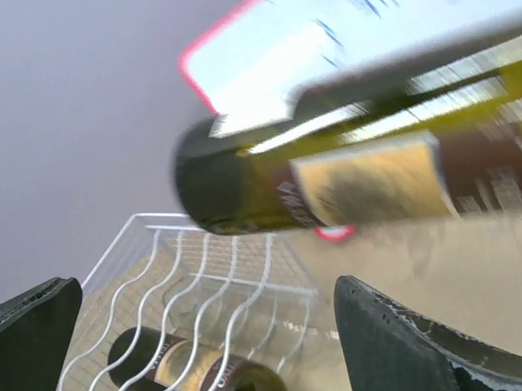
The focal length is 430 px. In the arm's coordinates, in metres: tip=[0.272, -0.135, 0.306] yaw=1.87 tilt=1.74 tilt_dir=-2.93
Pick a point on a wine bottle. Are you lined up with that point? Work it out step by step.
Wine bottle: pixel (484, 126)
Going straight down, the gripper lands: below the picture
Gap right in the picture ≈ 0.107 m
Gap up in the picture ≈ 0.033 m
Picture right, in the arm's axes = (cos(yaw), sin(yaw)) = (cos(1.87), sin(1.87)) = (-0.295, 0.956)
Picture up, in the arm's axes = (-sin(yaw), cos(yaw)) = (-0.956, -0.295)
Move = gap right · picture right + gap up · picture up = 0.107 · (-0.295, 0.956) + 0.033 · (-0.956, -0.295) = (-0.063, 0.093) m
New position = tip + move = (0.272, -0.135) + (-0.063, 0.093) = (0.209, -0.042) m
Length of the move = √((-0.063)² + 0.093²) = 0.112 m
Lined up (within 0.02 m)? 0.112 ≥ 0.02, so no
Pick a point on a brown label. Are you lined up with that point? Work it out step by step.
Brown label: pixel (175, 354)
Going straight down, the gripper lands: below the picture
Gap right in the picture ≈ -0.159 m
Gap up in the picture ≈ 0.150 m
Picture right, in the arm's axes = (cos(yaw), sin(yaw)) = (cos(1.87), sin(1.87)) = (-0.295, 0.956)
Picture up, in the arm's axes = (-sin(yaw), cos(yaw)) = (-0.956, -0.295)
Move = gap right · picture right + gap up · picture up = -0.159 · (-0.295, 0.956) + 0.150 · (-0.956, -0.295) = (-0.096, -0.196) m
New position = tip + move = (0.272, -0.135) + (-0.096, -0.196) = (0.176, -0.331) m
Length of the move = √((-0.096)² + (-0.196)²) = 0.218 m
Lined up (within 0.02 m)? 0.218 ≥ 0.02, so no
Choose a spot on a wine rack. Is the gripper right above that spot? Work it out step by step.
Wine rack: pixel (221, 290)
Going straight down, the gripper lands: below the picture
Gap right in the picture ≈ -0.146 m
Gap up in the picture ≈ 0.286 m
Picture right, in the arm's axes = (cos(yaw), sin(yaw)) = (cos(1.87), sin(1.87)) = (-0.295, 0.956)
Picture up, in the arm's axes = (-sin(yaw), cos(yaw)) = (-0.956, -0.295)
Move = gap right · picture right + gap up · picture up = -0.146 · (-0.295, 0.956) + 0.286 · (-0.956, -0.295) = (-0.230, -0.224) m
New position = tip + move = (0.272, -0.135) + (-0.230, -0.224) = (0.042, -0.359) m
Length of the move = √((-0.230)² + (-0.224)²) = 0.321 m
Lined up (within 0.02 m)? 0.321 ≥ 0.02, so no
